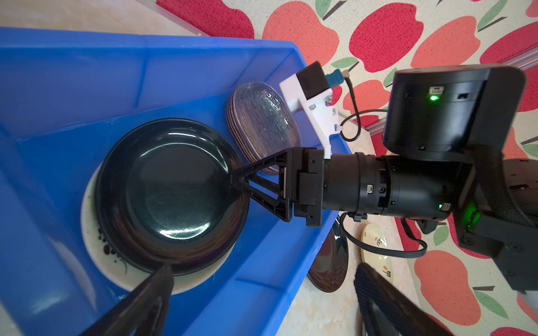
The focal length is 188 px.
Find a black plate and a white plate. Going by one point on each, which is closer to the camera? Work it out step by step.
Black plate: pixel (172, 192), depth ≈ 19.5 cm
White plate: pixel (116, 267), depth ≈ 15.3 cm
Depths: 15.3 < 19.5
Closer to the camera: white plate
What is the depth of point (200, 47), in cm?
18.3
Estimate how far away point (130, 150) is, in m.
0.18
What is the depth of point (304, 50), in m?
0.43
